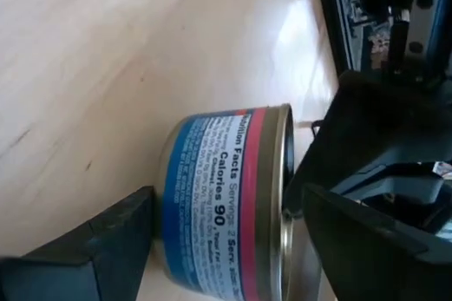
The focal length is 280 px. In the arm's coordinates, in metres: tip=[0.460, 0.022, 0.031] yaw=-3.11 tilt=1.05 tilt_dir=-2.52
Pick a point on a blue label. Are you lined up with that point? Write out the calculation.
Blue label: pixel (216, 197)
Spot straight below the gripper: (225, 201)
Offset right in the image ~ -0.010 m
Offset up in the image ~ 0.002 m
Image right, in the arm's axes = (cos(yaw), sin(yaw)) = (cos(-3.11), sin(-3.11)) = (-1.000, -0.032)
Image up, in the arm's axes = (-sin(yaw), cos(yaw)) = (0.032, -1.000)
Move = offset right * image right + offset up * image up = -0.010 * (-1.000, -0.032) + 0.002 * (0.032, -1.000) = (0.010, -0.002) m
Goal = tip + move = (0.460, 0.022) + (0.010, -0.002) = (0.470, 0.020) m
Length of the move = sqrt(0.010**2 + (-0.002)**2) = 0.010 m
Lined up (within 0.02 m)? 0.010 < 0.02, so yes
